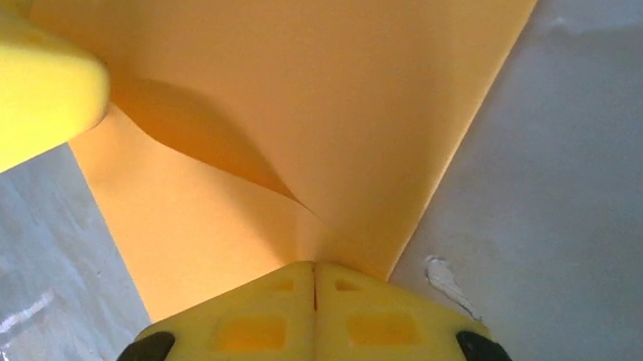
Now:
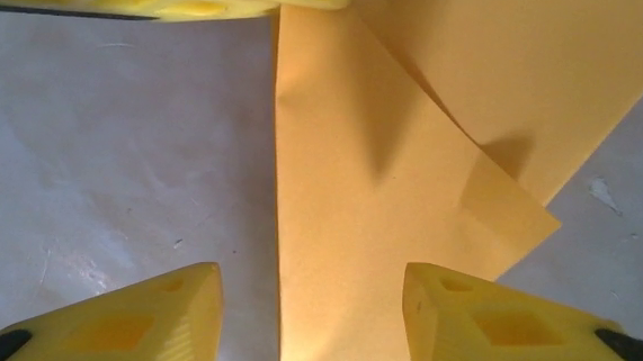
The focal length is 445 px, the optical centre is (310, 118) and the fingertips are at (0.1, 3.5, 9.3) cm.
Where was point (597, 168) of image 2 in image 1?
[432, 245]
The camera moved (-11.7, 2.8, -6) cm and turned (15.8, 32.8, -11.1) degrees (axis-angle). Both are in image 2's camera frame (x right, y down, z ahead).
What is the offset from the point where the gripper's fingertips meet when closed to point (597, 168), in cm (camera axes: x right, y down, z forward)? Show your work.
Match in image 1: (432, 245)
Lens distortion: small
Without the rotation = (432, 245) rotated by (-15.8, -32.8, 11.1) degrees = (122, 400)
Disparity in x = 122 - 597 = -475 px
Pixels from centre = 122 - 310 = -188 px
Depth = (focal length * move right - pixels from centre * move ahead) / disparity = (445 * (-11.7) - (-188) * (-6)) / (-475) = (-5206.5 - 1128) / (-475) = -6334.5 / (-475) = 13.3 cm
Right of the camera = (x - centre x) * depth / focal length = (597 - 310) * 13.3 / 445 = 8.6 cm
Down from the camera = (y - centre y) * depth / focal length = (168 - 118) * 13.3 / 445 = 1.5 cm
From the fingertips = (right, down, depth) - fingertips = (8.6, 1.5, 13.3) - (0.1, 3.5, 9.3) = (8.5, -2.0, 4.0) cm
Between the fingers? no
